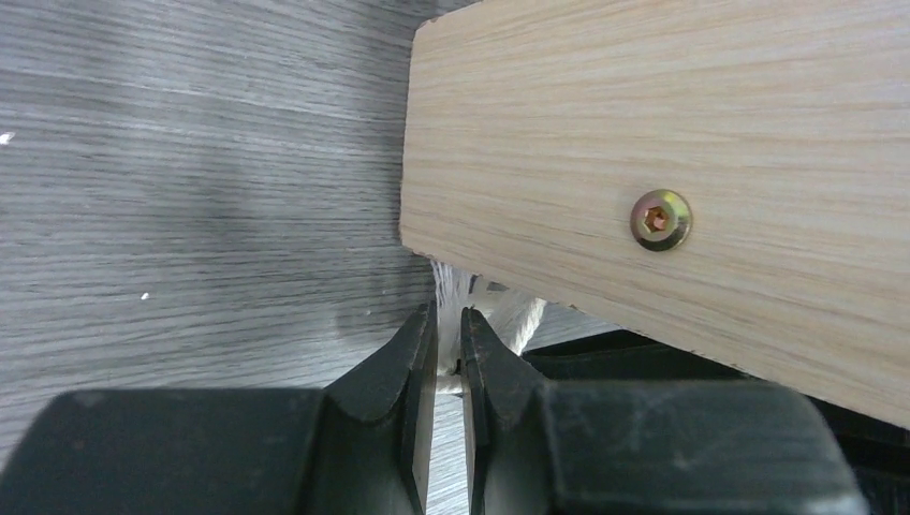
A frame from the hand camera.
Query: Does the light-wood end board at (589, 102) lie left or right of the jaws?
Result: Right.
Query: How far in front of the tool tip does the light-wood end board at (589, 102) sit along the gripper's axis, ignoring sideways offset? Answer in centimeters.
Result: 0.7 centimeters.
